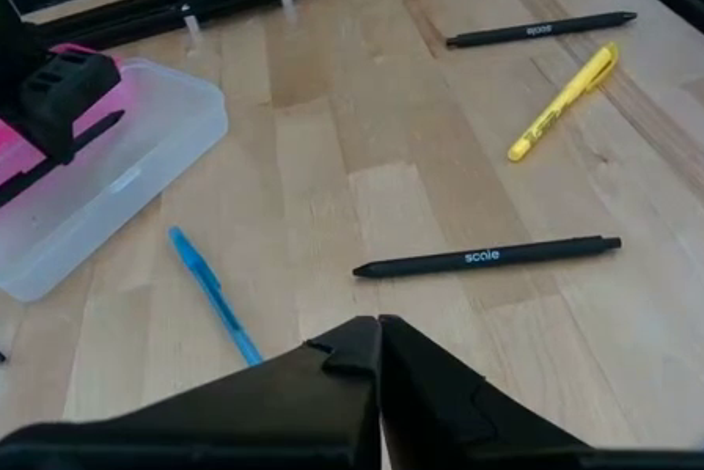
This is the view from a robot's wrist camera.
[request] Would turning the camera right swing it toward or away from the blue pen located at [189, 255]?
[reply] Away from
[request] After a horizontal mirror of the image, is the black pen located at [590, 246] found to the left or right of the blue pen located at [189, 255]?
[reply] Left
